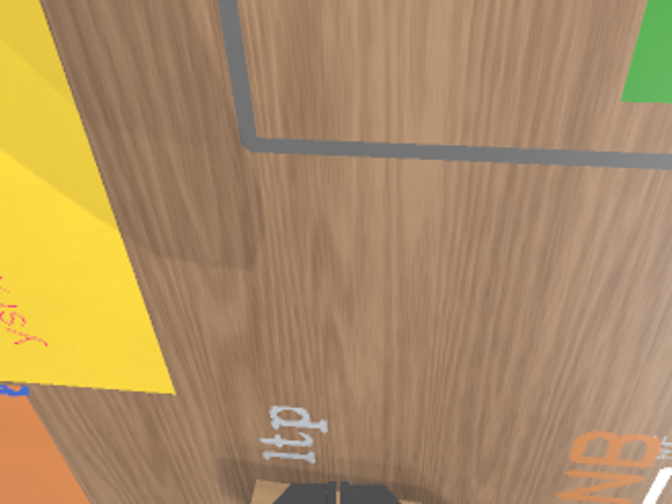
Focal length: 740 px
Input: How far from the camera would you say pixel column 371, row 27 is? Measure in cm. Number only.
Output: 12.1
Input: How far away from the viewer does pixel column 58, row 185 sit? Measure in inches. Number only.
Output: 6.0
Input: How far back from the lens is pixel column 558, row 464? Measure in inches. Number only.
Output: 7.7
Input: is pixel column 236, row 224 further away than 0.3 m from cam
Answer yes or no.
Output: no
